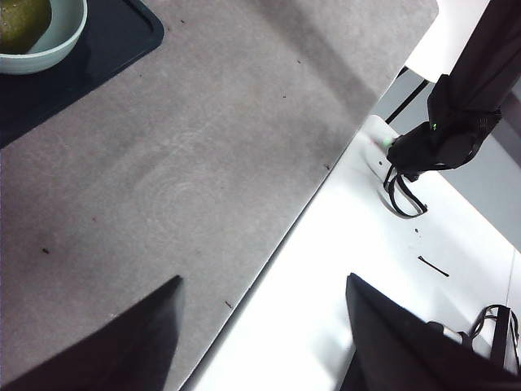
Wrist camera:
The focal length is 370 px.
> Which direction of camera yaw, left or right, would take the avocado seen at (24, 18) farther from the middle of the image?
right
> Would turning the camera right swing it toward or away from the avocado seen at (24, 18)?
away from
